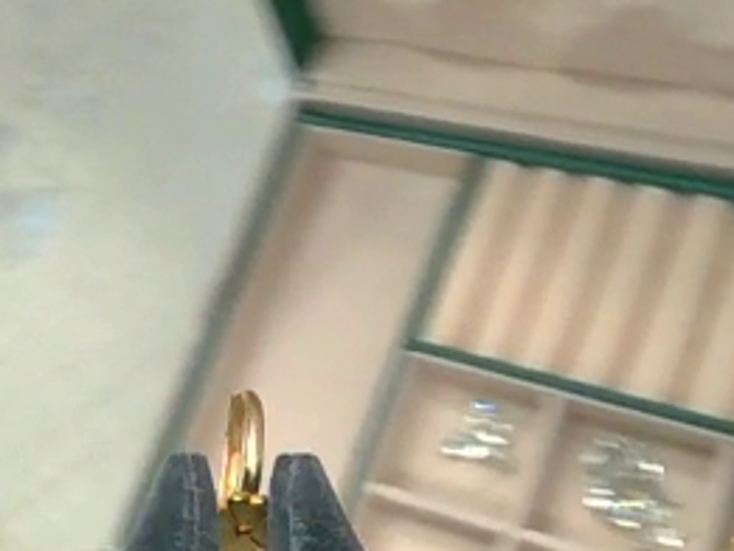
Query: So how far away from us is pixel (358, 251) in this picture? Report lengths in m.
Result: Along the camera's viewing axis, pixel (358, 251) is 0.407 meters out.
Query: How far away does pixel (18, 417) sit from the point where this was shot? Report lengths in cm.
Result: Pixel (18, 417) is at a depth of 48.5 centimeters.
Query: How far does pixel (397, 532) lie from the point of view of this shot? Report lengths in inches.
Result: Pixel (397, 532) sits 14.3 inches from the camera.
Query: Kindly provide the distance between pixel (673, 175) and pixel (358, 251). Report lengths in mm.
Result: The straight-line distance between pixel (673, 175) and pixel (358, 251) is 104 millimeters.
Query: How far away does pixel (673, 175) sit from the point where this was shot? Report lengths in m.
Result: The camera is separated from pixel (673, 175) by 0.362 meters.
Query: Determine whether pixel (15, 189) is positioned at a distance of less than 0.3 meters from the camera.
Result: No.
